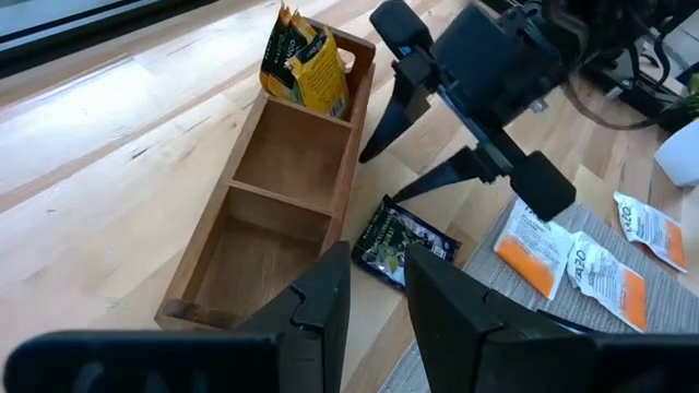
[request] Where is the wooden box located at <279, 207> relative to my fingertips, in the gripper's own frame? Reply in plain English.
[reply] It's 5.6 centimeters to the left, 2.5 centimeters down and 10.9 centimeters forward.
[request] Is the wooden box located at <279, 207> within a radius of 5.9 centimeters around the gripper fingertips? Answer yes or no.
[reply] no
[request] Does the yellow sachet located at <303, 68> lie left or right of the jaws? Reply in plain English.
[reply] The answer is left.
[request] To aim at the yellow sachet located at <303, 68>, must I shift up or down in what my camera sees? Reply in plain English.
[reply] Up, in its own frame.
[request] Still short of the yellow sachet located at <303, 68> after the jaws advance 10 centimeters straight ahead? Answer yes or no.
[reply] yes
